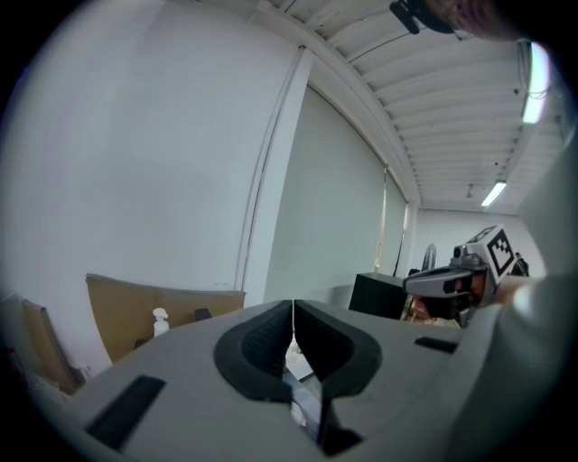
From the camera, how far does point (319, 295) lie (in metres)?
1.101

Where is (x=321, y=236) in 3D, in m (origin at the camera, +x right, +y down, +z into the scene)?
(0.239, 0.039, 1.047)

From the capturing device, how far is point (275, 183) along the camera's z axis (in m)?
0.547

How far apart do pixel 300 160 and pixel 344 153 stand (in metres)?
0.594

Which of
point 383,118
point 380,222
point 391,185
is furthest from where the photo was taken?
point 391,185

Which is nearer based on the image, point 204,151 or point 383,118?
point 204,151

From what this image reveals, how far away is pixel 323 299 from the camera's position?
1143 millimetres

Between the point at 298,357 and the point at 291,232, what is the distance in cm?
93.8

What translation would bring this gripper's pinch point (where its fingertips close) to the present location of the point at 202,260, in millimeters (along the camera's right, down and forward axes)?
(-319, 47, 314)

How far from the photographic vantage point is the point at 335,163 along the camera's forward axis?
1086 millimetres

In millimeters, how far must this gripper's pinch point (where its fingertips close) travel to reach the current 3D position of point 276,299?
858

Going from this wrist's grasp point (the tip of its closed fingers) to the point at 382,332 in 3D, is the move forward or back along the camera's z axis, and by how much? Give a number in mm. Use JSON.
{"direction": "back", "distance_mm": 59}

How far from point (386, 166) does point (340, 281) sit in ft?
6.454

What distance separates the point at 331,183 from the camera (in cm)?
107.0

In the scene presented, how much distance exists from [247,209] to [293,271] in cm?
57.7

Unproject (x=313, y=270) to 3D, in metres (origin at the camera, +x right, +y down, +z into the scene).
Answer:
(0.174, 0.300, 1.029)

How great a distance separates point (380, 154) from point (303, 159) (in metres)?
1.560

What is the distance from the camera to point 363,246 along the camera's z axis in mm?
1485

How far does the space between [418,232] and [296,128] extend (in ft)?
14.669

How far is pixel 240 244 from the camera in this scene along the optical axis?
50.3cm

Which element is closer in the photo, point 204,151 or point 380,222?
point 204,151

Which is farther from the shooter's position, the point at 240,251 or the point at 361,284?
the point at 361,284

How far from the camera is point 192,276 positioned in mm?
404

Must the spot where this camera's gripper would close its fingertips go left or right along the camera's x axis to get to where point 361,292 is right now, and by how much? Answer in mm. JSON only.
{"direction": "right", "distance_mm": 535}

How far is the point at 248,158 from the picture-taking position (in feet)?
1.635

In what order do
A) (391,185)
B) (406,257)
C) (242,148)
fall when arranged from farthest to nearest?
(406,257) > (391,185) > (242,148)

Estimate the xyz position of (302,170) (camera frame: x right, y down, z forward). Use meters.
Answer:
(0.080, -0.423, 0.893)
